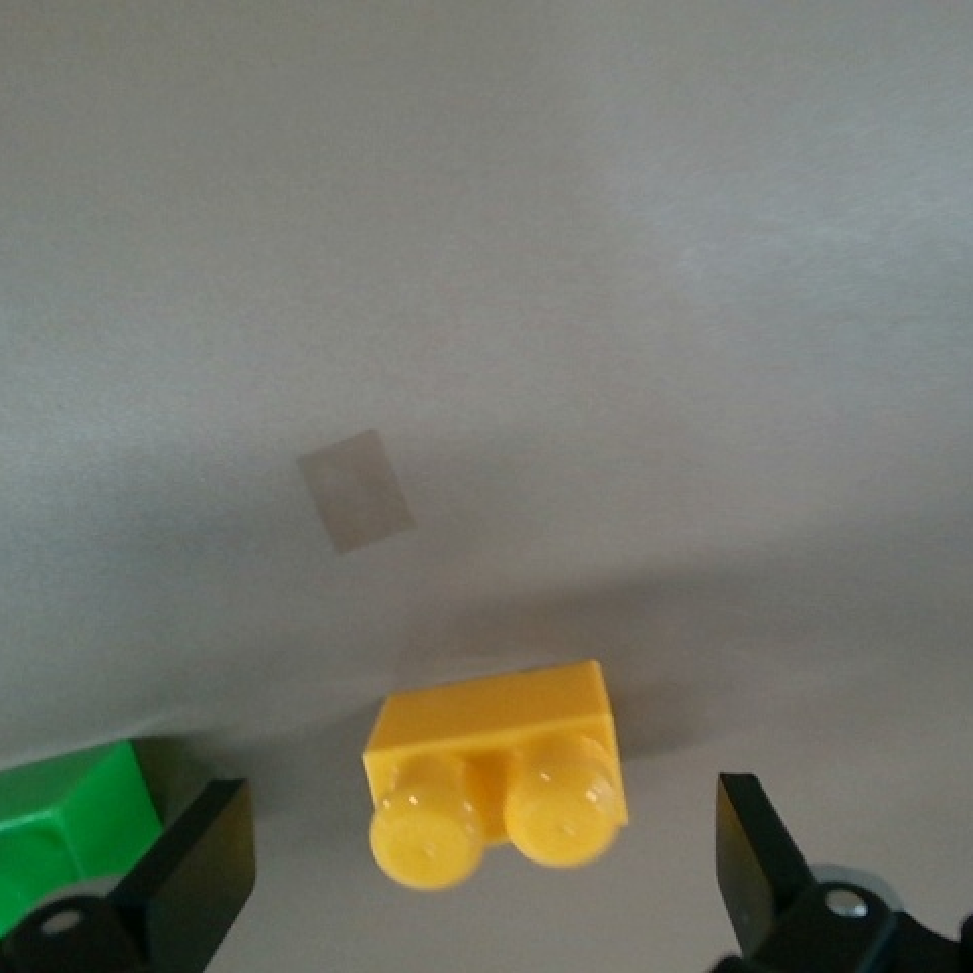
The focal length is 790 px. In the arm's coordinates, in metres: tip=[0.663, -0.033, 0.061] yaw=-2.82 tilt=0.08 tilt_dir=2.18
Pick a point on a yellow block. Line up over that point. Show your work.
Yellow block: at (497, 771)
Spot straight below the gripper: (494, 706)
Offset right in the picture: about 0.001 m
Offset up in the picture: about -0.013 m
Picture right, in the arm's axes = (cos(yaw), sin(yaw)) = (cos(-2.82), sin(-2.82)) = (-0.949, -0.316)
Picture up, in the arm's axes = (-sin(yaw), cos(yaw)) = (0.316, -0.949)
Move = offset right * picture right + offset up * picture up = 0.001 * (-0.949, -0.316) + (-0.013) * (0.316, -0.949) = (-0.005, 0.012) m
New position = tip + move = (0.663, -0.033) + (-0.005, 0.012) = (0.658, -0.021) m
Length of the move = sqrt((-0.005)^2 + 0.012^2) = 0.013 m
Lined up to begin with (within 0.02 m)? 0.013 < 0.02, so yes
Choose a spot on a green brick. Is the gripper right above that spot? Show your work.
Green brick: at (11, 840)
Spot straight below the gripper: (494, 706)
Offset right in the picture: about -0.119 m
Offset up in the picture: about -0.025 m
Picture right, in the arm's axes = (cos(yaw), sin(yaw)) = (cos(-2.82), sin(-2.82)) = (-0.949, -0.316)
Picture up, in the arm's axes = (-sin(yaw), cos(yaw)) = (0.316, -0.949)
Move = offset right * picture right + offset up * picture up = -0.119 * (-0.949, -0.316) + (-0.025) * (0.316, -0.949) = (0.105, 0.061) m
New position = tip + move = (0.663, -0.033) + (0.105, 0.061) = (0.768, 0.028) m
Length of the move = sqrt(0.105^2 + 0.061^2) = 0.121 m
Lined up (within 0.02 m)? 0.121 >= 0.02, so no
